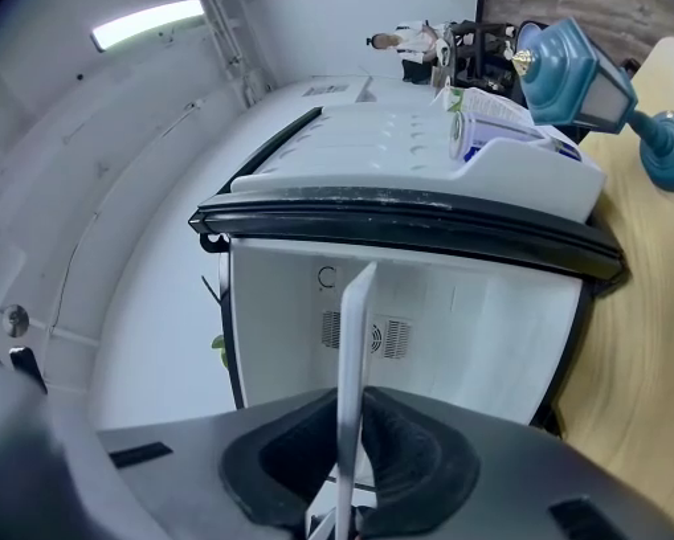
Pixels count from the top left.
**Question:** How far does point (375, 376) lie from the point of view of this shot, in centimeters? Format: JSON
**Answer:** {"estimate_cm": 41.9}

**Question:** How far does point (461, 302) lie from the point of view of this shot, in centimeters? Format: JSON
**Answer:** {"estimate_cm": 34.8}

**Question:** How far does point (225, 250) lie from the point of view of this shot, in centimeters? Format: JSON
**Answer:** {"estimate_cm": 24.7}

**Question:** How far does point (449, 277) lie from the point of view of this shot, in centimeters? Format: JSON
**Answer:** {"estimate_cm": 35.4}

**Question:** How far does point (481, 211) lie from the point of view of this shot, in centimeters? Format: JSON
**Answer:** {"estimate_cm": 11.8}

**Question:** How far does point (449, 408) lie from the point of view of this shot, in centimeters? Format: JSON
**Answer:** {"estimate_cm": 6.3}

